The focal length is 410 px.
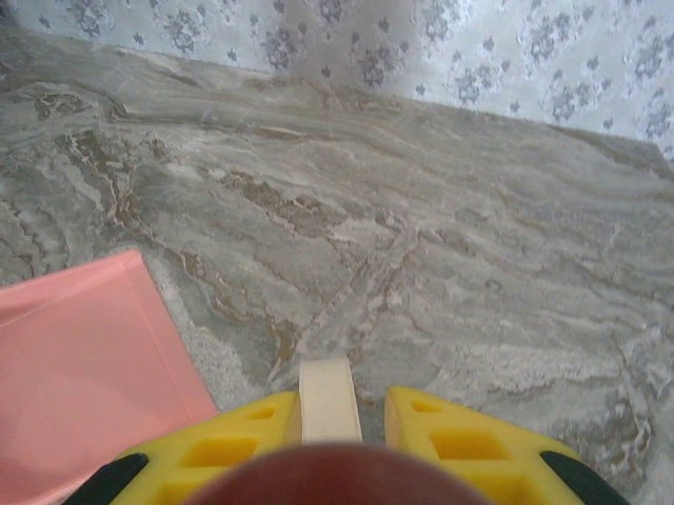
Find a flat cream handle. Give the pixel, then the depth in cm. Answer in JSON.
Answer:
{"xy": [326, 391], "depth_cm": 9.8}

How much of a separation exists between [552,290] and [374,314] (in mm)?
157

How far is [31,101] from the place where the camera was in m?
0.422

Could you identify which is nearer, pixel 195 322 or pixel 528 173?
pixel 195 322

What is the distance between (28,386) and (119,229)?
13.1 cm

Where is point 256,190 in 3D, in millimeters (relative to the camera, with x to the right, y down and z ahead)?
(-75, -57, 377)

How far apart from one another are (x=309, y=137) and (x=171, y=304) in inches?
9.04

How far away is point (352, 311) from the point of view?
1.016 feet

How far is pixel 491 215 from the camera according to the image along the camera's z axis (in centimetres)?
39.3

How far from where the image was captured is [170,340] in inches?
11.00

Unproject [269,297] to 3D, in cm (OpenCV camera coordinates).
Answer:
(-5.2, 3.3, 31.0)

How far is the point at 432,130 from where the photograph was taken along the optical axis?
468mm

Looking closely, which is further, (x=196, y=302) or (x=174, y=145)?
(x=174, y=145)

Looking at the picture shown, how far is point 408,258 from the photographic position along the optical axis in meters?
0.348

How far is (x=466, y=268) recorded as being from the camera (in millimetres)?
348

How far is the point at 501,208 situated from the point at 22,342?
40.3 centimetres

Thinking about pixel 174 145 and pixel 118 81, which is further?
pixel 118 81

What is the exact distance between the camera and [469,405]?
0.275 metres
